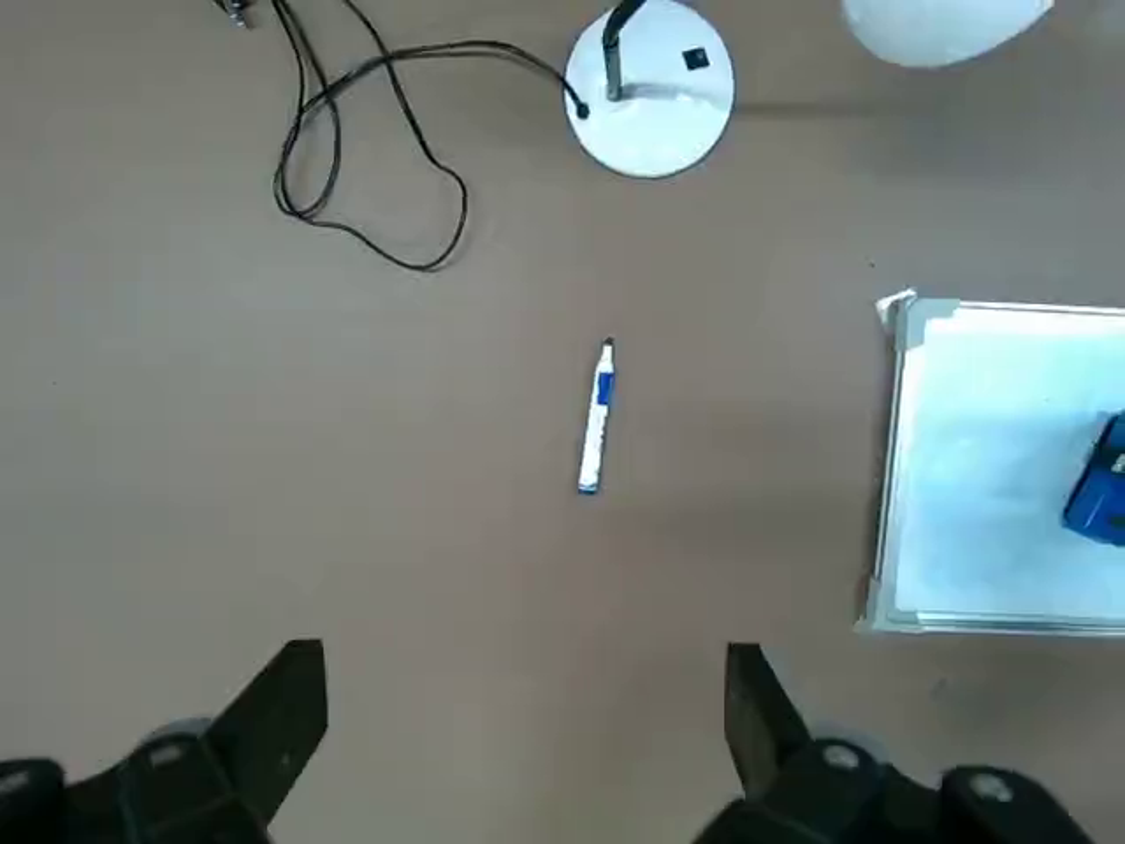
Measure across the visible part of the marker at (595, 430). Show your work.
Physical span ≈ 13.7 cm
Opposite edges: (586, 494), (609, 339)
Span in pixels = √((609 − 586)² + (494 − 339)²) = 157 px
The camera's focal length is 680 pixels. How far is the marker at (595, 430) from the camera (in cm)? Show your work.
Distance from the camera = focal length × physical span / span in pixels = 680 × 13.7 / 157 = 59.3 cm
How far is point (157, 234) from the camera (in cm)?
58.5
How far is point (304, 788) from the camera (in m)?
0.641
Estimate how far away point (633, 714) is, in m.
0.633
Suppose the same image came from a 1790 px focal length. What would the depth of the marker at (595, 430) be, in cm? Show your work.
Distance from the camera = focal length × physical span / span in pixels = 1790 × 13.7 / 157 = 156.2 cm
